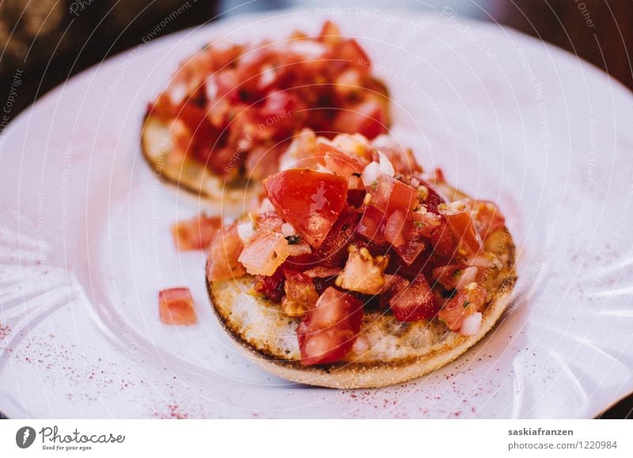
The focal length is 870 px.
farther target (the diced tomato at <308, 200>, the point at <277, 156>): The point at <277, 156>
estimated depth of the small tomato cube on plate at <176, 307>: 29 cm
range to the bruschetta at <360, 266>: 26 cm
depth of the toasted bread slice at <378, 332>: 26 cm
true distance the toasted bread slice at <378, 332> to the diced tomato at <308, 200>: 5 cm
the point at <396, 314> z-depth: 26 cm
